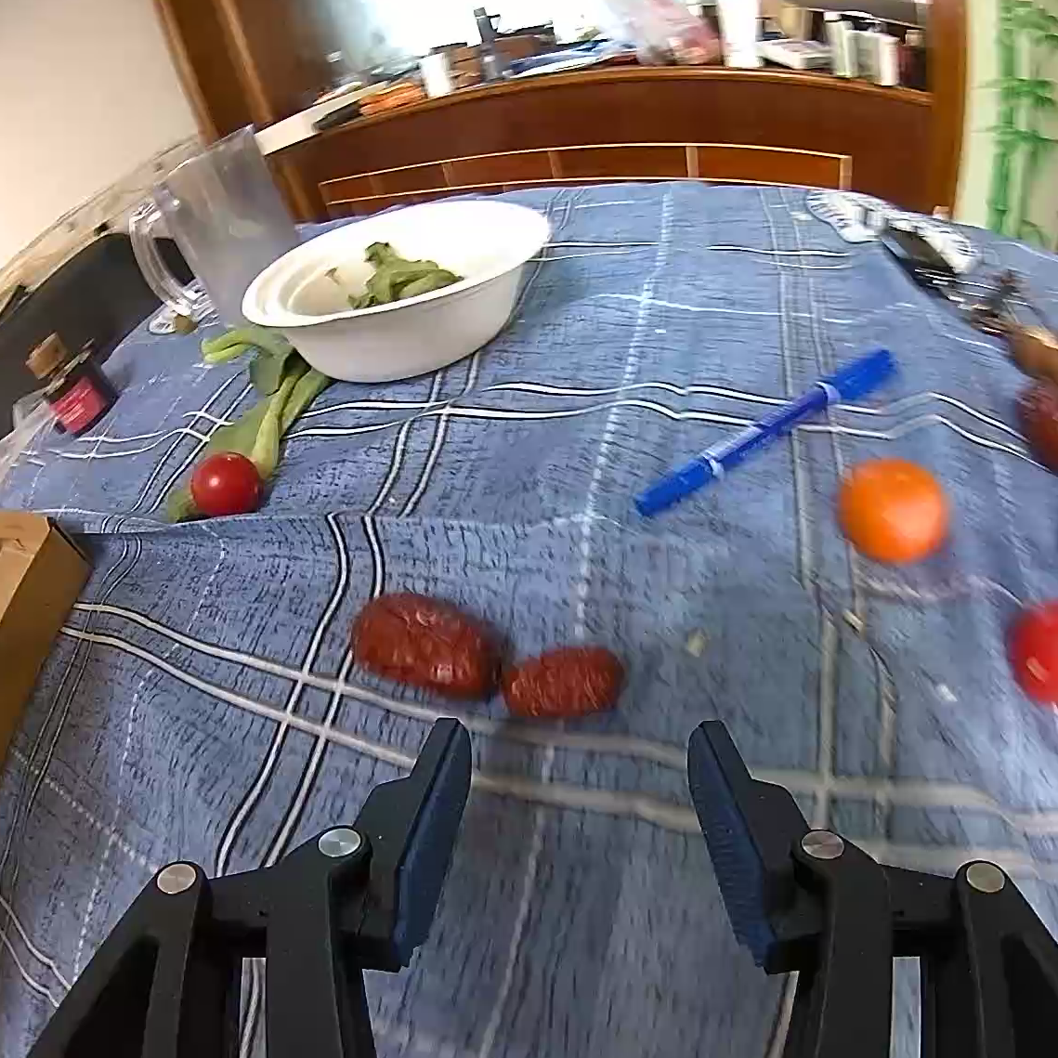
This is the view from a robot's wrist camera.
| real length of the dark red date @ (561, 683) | 1.2 inches. |
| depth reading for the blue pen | 8.0 inches. |
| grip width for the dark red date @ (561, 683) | 0.7 inches. |
